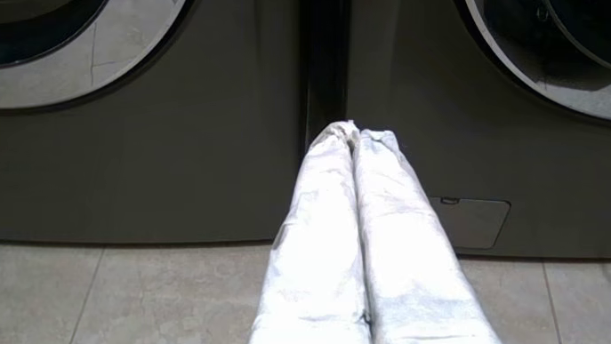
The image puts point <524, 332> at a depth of eighty-one centimetres.
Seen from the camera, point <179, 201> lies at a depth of eighty-two centimetres.
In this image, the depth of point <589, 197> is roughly seventy-six centimetres.
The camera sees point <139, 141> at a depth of seventy-three centimetres.
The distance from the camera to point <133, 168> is seventy-six centimetres.
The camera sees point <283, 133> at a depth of seventy-two centimetres.
